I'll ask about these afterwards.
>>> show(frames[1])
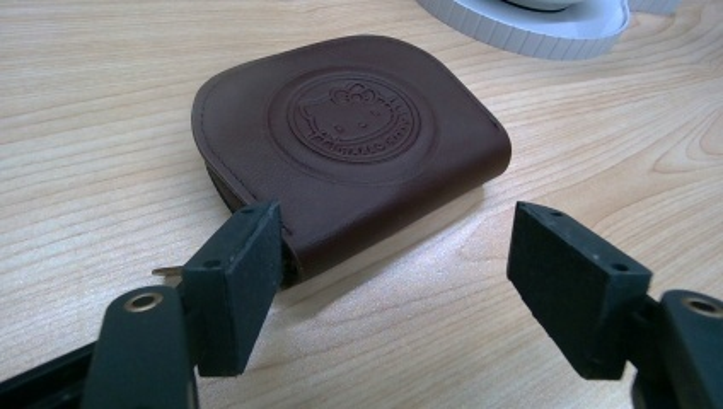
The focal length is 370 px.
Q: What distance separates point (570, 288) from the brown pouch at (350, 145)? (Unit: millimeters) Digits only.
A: 80
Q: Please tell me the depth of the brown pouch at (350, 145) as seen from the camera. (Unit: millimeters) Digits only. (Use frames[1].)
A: 129
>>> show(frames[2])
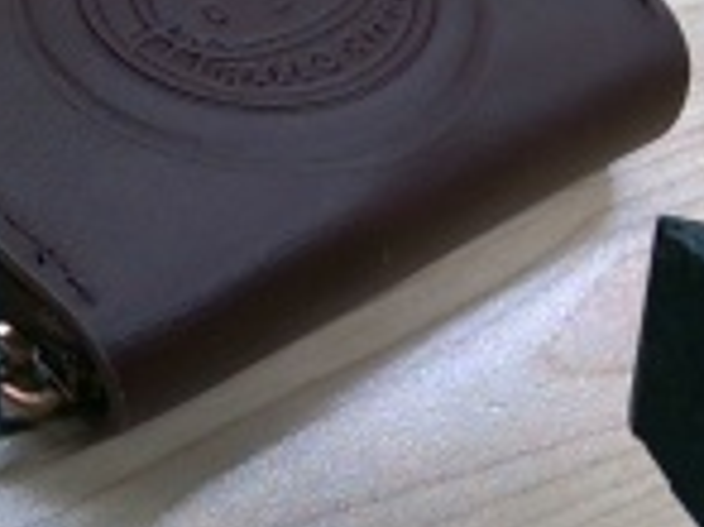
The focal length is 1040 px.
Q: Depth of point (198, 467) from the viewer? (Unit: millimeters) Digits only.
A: 127
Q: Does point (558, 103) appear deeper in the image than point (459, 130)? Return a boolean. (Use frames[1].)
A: true
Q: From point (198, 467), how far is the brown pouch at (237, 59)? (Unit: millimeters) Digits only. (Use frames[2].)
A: 51
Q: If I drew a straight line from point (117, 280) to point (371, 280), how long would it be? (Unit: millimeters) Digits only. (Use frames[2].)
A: 34
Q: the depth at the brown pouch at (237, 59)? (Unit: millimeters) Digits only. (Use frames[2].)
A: 131
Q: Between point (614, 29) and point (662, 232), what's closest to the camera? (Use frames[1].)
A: point (662, 232)
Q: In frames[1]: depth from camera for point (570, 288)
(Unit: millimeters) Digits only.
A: 75
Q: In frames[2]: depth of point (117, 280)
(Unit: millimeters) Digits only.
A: 112
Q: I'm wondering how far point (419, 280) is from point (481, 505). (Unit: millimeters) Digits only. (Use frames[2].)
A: 33
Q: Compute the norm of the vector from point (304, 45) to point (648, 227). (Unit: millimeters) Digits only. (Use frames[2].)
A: 65
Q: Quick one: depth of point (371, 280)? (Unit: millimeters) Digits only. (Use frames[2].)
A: 131
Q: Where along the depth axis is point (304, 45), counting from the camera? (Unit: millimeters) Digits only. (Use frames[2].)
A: 135
